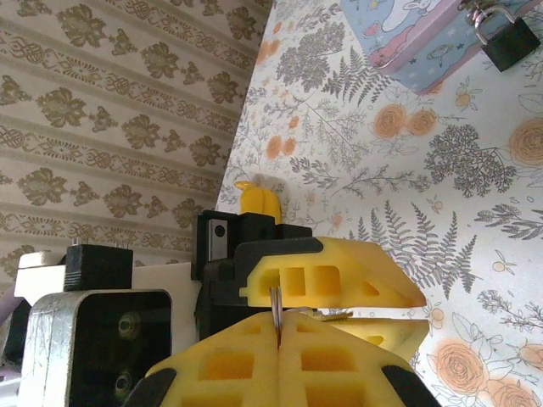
What is the range offset of the spot at pixel (x=187, y=231) behind the pale blue tin at (x=416, y=38)? (in centimetres) Answer: 46.1
Can you estimate how far the padlock at (x=509, y=43) is from the spot at pixel (x=382, y=385)? (in centimetres) Answer: 31.9
Please compute the straight-line distance between the pale blue tin at (x=416, y=38) and the spot at pixel (x=105, y=33). (in centimetres) Answer: 53.4
What distance is the spot at pixel (x=56, y=283) from the camera at? (in centimetres) Answer: 11.4
Is it more than 15 centimeters from the camera to the padlock at (x=509, y=43)? Answer: yep
Less than 3.4 centimeters from the camera: is that where the spot at pixel (x=382, y=385) is? Answer: nope
